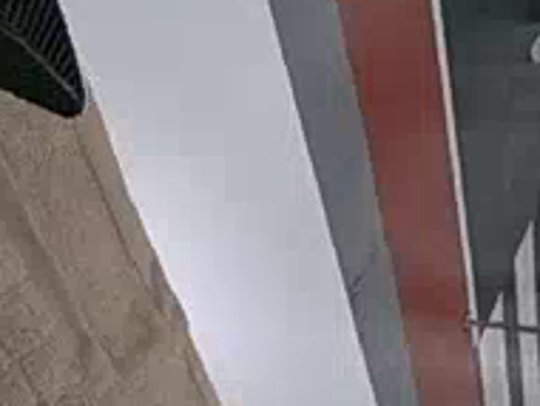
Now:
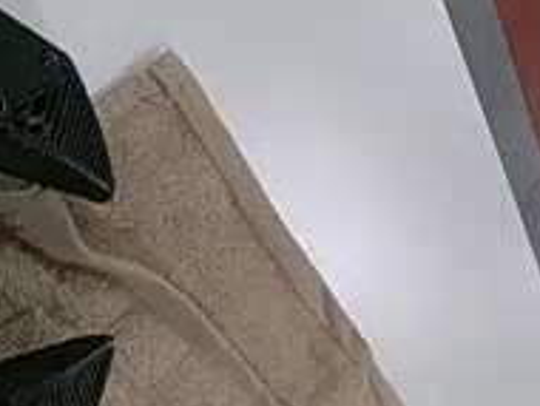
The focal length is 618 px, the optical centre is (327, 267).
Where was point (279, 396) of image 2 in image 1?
[102, 341]
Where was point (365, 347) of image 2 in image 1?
[184, 322]
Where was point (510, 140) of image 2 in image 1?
[356, 201]
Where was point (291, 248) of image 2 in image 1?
[129, 215]
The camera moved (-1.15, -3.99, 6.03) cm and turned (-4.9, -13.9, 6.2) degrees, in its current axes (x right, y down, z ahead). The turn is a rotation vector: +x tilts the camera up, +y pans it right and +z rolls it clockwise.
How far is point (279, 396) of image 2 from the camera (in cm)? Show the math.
Same point in image 1: (102, 341)
Lens distortion: small
Without the rotation = (102, 341) rotated by (4.9, 13.9, -6.2) degrees = (268, 300)
Parallax in y = 300 − 396 = -96 px
Pixels from centre = 300 − 267 = 33 px
Depth = (focal length × move down − pixels from centre × move ahead) ÷ parallax = (618 × (-3.99) − 33 × 6.03) ÷ (-96) = (-2465.82 − 198.99) ÷ (-96) = -2664.81 ÷ (-96) = 27.8 cm
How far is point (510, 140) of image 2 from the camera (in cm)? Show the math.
Same point in image 1: (356, 201)
Lens distortion: small
Without the rotation = (356, 201) rotated by (4.9, 13.9, -6.2) degrees = (501, 132)
Parallax in x = 501 − 510 = -9 px, too small to triangulate
Depth by eye ≈ 209.6 cm
